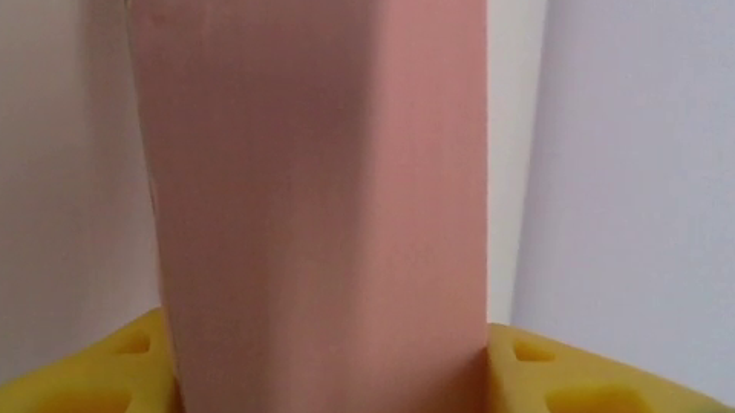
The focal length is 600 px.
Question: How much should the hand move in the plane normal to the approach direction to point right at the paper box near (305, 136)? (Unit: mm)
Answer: left: 3 mm; up: 44 mm

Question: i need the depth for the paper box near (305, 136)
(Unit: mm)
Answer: 62 mm

